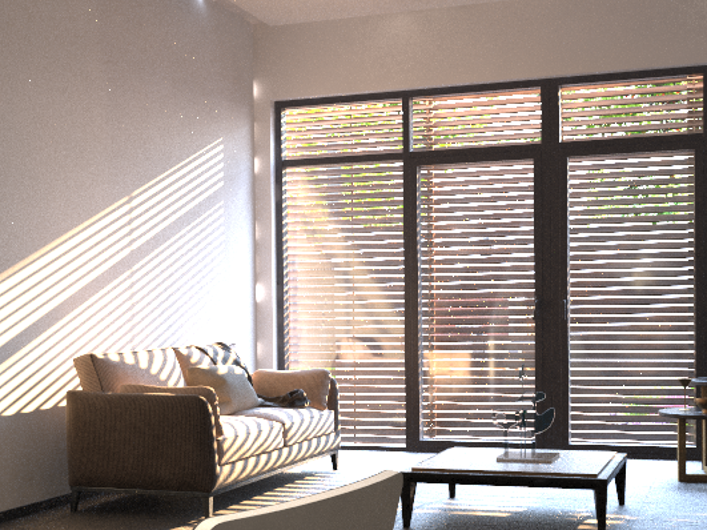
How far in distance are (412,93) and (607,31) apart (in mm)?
1571

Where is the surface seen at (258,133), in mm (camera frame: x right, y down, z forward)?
(-792, -1089, 9901)

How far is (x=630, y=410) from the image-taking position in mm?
9075

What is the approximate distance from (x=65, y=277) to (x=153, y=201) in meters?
1.29

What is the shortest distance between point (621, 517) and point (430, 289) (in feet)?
11.5

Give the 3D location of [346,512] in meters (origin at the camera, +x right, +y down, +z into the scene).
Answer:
(-0.01, 0.27, 1.26)

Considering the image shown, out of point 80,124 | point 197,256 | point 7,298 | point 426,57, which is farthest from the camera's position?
point 426,57

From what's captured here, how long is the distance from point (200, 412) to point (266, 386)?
6.63ft

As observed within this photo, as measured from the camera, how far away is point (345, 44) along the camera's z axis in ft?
31.8

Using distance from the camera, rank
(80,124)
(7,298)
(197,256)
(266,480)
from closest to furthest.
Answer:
(7,298)
(80,124)
(266,480)
(197,256)

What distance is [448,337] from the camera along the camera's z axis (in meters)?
9.52

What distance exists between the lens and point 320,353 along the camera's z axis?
32.3 feet

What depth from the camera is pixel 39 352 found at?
669 cm

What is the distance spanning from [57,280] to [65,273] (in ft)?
0.34

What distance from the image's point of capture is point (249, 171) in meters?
9.79

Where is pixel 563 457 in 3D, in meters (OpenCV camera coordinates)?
(1.16, 1.06, 6.53)

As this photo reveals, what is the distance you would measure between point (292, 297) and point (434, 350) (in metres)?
1.30

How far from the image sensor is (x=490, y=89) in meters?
9.43

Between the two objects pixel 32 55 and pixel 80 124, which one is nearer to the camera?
pixel 32 55

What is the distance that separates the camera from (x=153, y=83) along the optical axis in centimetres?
820

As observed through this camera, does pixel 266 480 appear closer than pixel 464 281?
Yes

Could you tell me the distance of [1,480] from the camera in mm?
6289

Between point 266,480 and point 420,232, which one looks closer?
point 266,480
